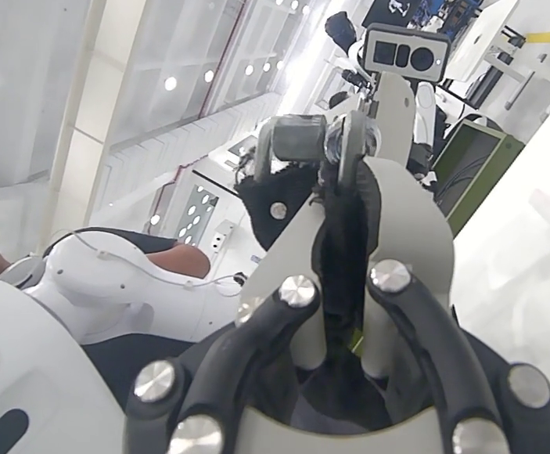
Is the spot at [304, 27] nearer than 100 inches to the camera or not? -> no
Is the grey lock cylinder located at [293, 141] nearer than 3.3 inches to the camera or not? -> no
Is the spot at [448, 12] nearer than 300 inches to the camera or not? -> yes
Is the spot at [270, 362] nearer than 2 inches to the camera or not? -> no
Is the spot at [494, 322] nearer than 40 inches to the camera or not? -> yes
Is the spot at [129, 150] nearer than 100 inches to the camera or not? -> no
